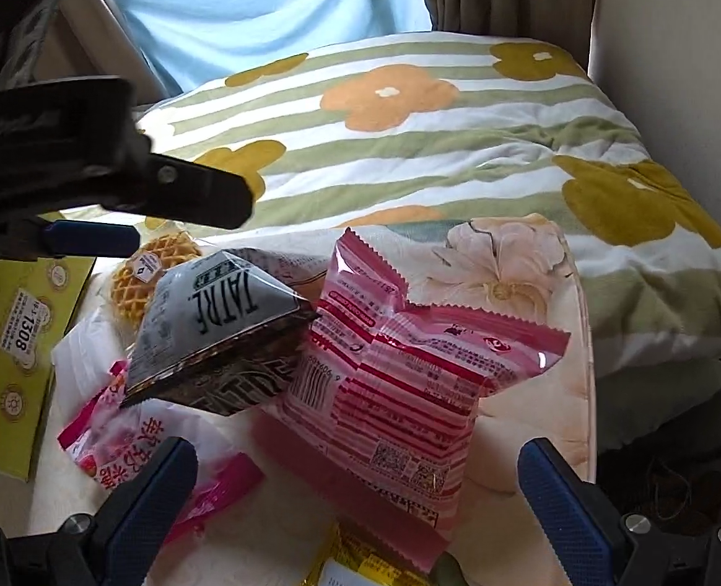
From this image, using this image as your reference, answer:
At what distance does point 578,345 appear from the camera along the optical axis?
169mm

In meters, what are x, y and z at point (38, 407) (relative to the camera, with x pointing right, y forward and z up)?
(-0.274, 0.223, -0.088)

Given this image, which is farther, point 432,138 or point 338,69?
point 338,69

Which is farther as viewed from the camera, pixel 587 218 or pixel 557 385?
pixel 587 218

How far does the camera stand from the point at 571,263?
20.3 cm

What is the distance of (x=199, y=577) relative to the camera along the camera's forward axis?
14.9 cm

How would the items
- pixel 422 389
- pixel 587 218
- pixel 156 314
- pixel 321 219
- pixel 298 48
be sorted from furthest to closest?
pixel 298 48, pixel 321 219, pixel 587 218, pixel 156 314, pixel 422 389

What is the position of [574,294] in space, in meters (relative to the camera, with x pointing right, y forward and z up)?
(0.119, 0.188, 0.002)

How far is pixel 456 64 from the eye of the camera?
75.2cm

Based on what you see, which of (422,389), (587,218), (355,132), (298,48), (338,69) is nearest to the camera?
(422,389)

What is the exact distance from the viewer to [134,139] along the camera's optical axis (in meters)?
0.068

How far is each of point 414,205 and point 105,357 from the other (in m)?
0.378

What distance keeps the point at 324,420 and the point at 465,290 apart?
4.62 inches

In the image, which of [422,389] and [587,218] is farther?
[587,218]

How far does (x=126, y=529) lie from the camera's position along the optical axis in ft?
0.198

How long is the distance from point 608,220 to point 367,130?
452mm

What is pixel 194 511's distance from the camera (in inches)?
6.57

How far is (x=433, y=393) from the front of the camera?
0.125 meters

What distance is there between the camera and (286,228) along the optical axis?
0.548m

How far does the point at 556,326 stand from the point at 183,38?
1.577 metres

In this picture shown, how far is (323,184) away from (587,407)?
0.529 m

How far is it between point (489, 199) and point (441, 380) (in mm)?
371

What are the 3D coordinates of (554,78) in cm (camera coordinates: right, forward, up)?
(41.3, 64.9, 47.5)
